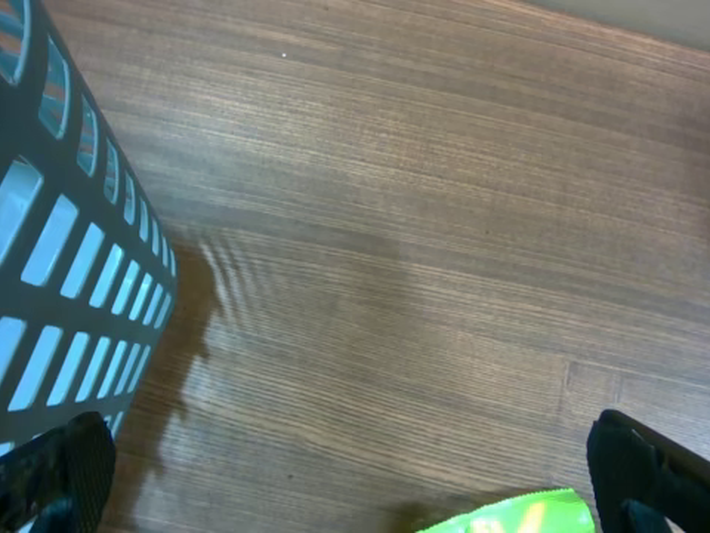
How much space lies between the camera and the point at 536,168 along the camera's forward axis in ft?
1.19

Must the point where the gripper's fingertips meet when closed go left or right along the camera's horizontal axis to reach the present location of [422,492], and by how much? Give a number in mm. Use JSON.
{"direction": "right", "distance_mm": 43}

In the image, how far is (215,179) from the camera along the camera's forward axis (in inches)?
13.57

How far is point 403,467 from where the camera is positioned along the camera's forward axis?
30.2 cm

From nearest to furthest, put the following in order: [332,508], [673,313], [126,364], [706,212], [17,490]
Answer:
[17,490] → [126,364] → [332,508] → [673,313] → [706,212]

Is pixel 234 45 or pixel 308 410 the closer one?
pixel 308 410

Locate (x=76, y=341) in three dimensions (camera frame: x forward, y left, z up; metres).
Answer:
(0.181, 0.106, -0.028)

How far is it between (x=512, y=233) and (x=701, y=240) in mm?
144

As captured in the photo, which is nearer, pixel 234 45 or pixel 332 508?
pixel 332 508

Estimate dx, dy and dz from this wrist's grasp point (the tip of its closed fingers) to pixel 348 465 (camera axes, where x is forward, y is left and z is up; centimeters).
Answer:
(20.5, 0.3, -9.1)

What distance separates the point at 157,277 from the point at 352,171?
0.523ft

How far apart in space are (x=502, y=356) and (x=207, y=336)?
19.7 cm

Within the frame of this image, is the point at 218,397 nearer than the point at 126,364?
No

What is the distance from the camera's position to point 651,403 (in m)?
0.32

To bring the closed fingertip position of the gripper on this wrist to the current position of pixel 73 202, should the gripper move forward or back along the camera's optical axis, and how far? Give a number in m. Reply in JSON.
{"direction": "forward", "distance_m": 0.052}

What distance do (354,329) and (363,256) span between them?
0.05m

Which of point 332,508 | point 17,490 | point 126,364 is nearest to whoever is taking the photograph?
point 17,490

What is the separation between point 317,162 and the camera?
352 millimetres

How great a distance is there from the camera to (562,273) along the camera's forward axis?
0.34 m

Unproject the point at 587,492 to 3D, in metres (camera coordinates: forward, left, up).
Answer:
(0.304, -0.149, -0.144)

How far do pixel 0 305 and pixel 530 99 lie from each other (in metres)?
0.37

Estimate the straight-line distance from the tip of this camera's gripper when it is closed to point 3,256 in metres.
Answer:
0.10

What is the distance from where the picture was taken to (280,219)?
0.34m

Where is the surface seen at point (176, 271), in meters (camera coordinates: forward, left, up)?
(0.324, 0.120, -0.003)

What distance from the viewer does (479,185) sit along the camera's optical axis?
0.35 m

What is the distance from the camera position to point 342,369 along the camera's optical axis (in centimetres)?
31.5

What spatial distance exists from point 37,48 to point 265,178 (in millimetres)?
233
